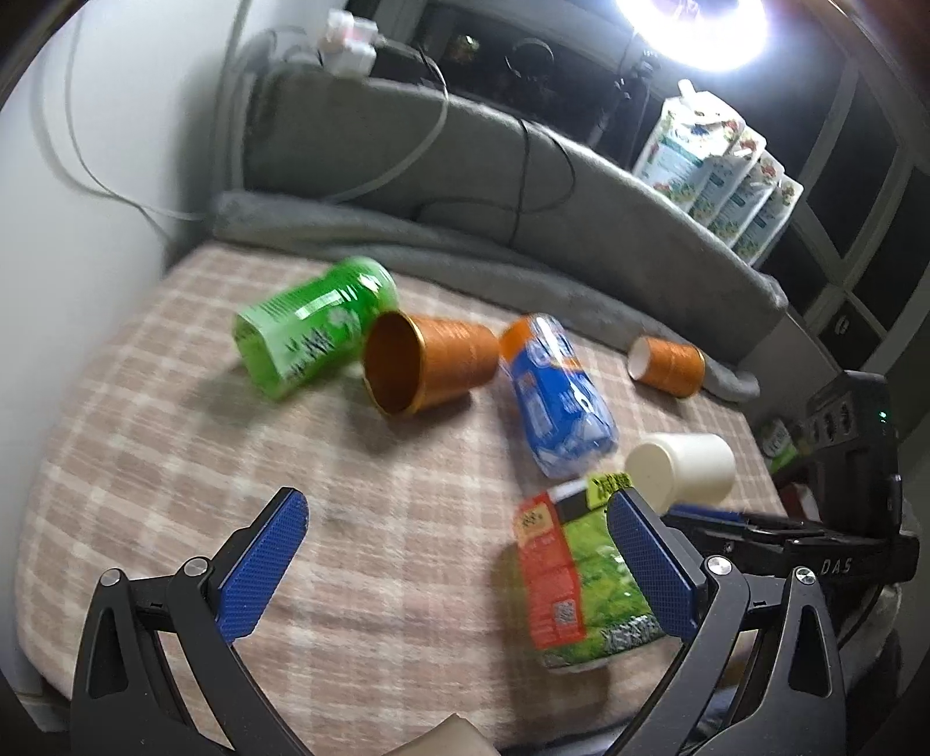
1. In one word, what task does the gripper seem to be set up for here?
Grasping
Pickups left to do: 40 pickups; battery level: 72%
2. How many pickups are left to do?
There are 40 pickups left to do.
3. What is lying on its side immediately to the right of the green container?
It is an orange cup with its open end facing left.
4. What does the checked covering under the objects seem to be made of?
Woven fabric
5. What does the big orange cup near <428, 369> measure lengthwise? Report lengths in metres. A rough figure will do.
Approximately 0.10 m
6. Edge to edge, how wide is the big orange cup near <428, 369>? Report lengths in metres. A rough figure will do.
Approximately 0.06 m
